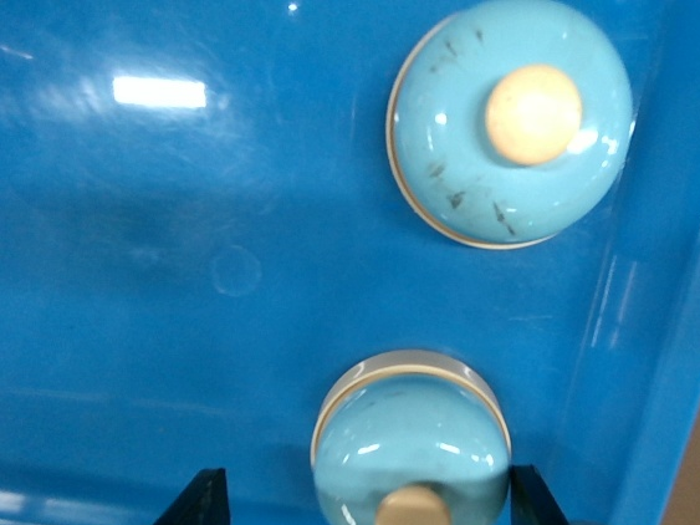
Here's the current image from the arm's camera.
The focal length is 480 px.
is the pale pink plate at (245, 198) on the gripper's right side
Not in the image.
Locate a bell and estimate the distance from the camera (centimetres).
(510, 118), 9.8 cm
